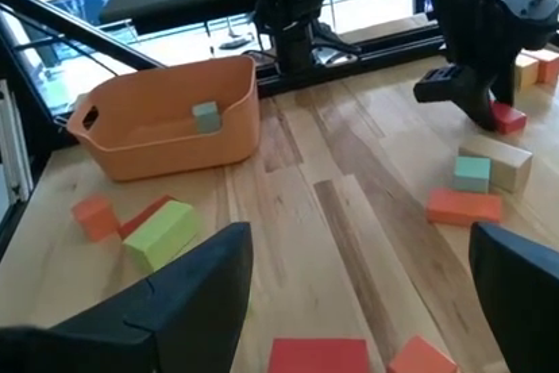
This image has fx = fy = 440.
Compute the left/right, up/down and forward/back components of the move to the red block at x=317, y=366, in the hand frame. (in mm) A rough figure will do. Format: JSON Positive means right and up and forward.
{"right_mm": -15, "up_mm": -151, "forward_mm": 108}
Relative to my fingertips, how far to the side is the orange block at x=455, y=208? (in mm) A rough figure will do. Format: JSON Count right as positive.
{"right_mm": 102}
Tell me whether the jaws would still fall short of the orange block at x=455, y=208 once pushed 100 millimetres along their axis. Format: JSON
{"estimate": true}
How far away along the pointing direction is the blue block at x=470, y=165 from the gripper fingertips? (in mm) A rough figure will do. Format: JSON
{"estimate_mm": 274}
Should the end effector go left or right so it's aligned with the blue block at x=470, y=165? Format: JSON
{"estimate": "right"}
